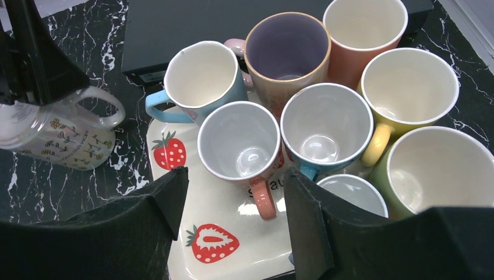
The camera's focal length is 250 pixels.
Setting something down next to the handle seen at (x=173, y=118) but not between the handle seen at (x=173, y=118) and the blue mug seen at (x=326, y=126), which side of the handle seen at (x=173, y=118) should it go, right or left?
Left.
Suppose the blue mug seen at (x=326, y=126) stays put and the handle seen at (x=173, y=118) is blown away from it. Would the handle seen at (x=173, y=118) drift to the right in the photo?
No.
